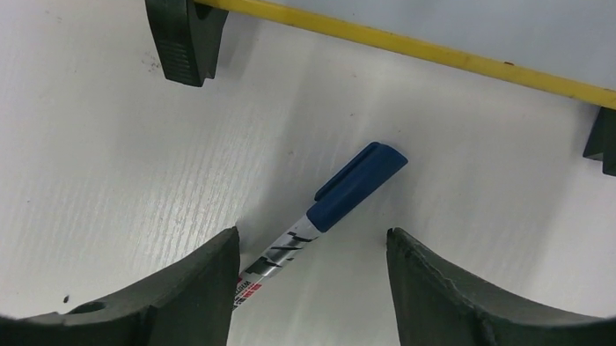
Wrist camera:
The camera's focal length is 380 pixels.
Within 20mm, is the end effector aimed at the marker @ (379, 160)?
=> No.
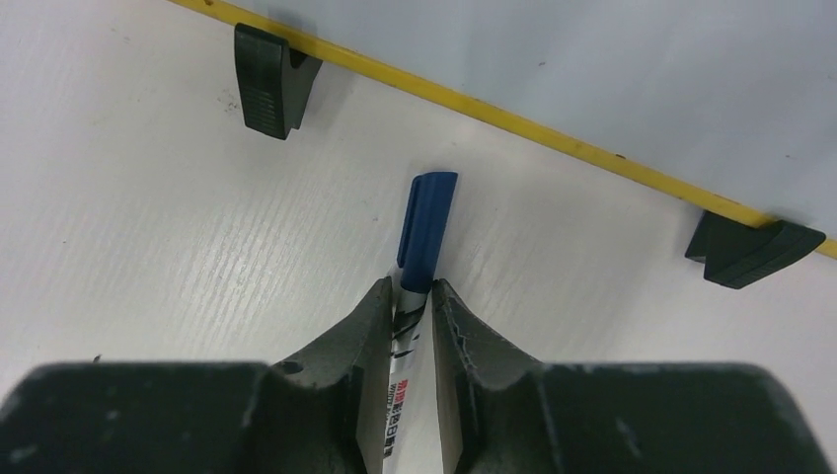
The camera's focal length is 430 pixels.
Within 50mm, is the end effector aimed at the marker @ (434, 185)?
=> Yes.
